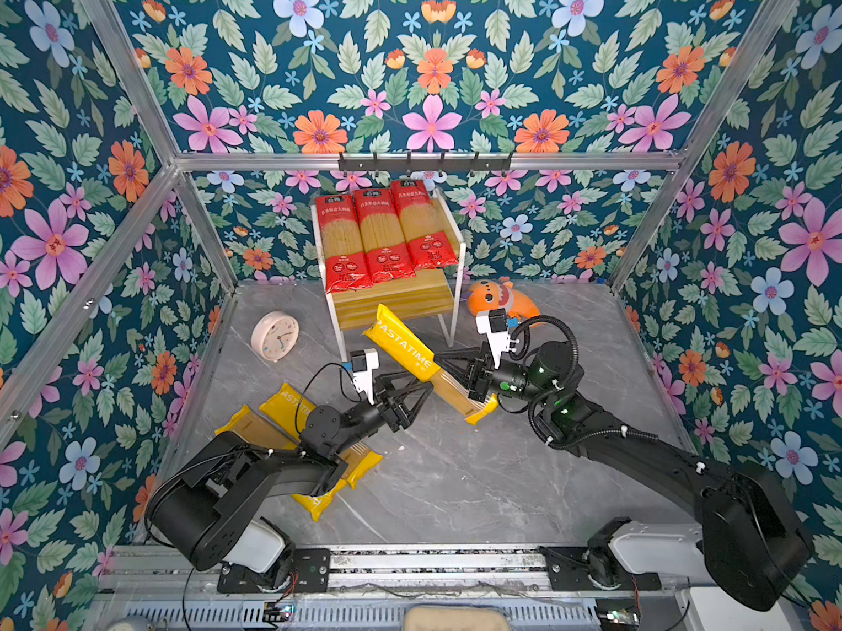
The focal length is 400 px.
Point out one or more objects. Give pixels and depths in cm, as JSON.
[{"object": "pink round alarm clock", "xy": [276, 334], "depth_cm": 101.5}]
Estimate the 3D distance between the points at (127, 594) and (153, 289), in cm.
60.4
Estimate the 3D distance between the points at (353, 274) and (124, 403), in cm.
55.1
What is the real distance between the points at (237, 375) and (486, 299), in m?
0.678
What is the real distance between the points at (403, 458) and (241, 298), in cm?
69.3
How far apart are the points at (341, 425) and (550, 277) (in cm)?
88.4
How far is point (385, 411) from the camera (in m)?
0.679
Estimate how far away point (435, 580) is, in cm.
74.8
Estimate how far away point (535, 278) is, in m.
1.257
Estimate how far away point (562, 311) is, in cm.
116.1
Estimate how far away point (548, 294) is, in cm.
121.3
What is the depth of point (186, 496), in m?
0.459
